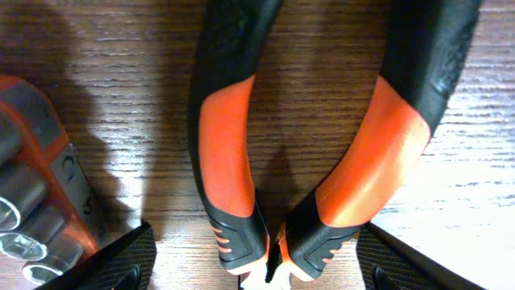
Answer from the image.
Would pushing the socket rail @ (32, 201) away from the orange-handled pliers @ (229, 161) send it rightward in this image?
no
If the hand sits mid-frame, which side of it, left or right, has more room to spare because of the socket rail @ (32, 201)?
right
